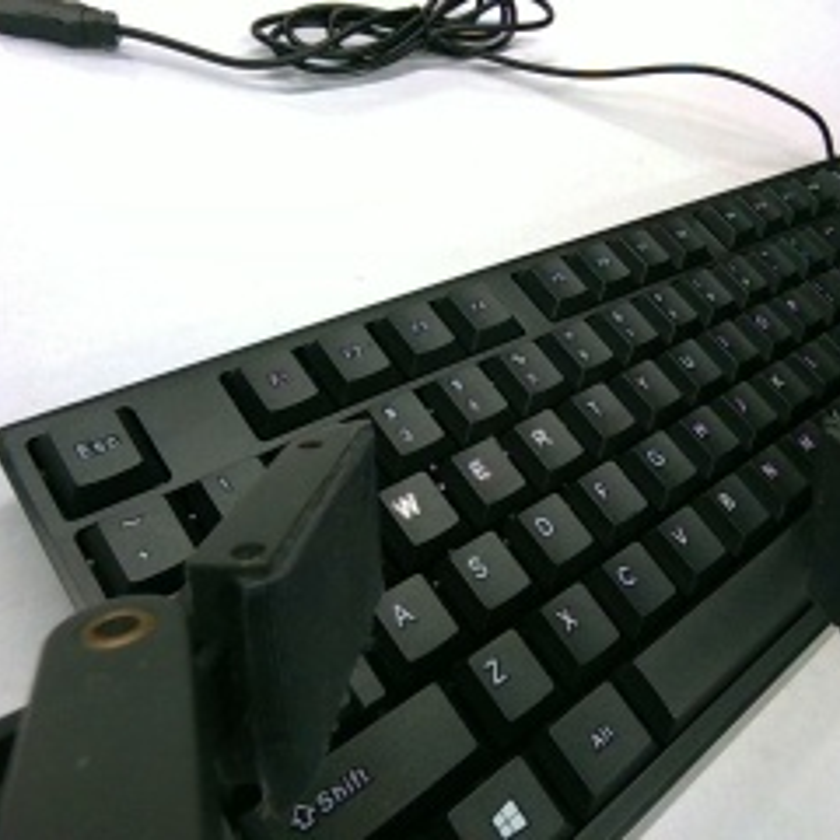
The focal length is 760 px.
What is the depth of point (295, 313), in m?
0.207
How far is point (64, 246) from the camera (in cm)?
19.5
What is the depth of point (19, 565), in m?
0.147
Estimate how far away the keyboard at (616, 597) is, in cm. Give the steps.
Real span ≈ 13.7 cm
Opposite edges: (507, 264), (676, 779)
Apparent span = √((676 − 507)² + (779 − 264)²) = 542 px
Depth = focal length × real span ÷ apparent span = 760 × 13.7 ÷ 542 = 19.2 cm
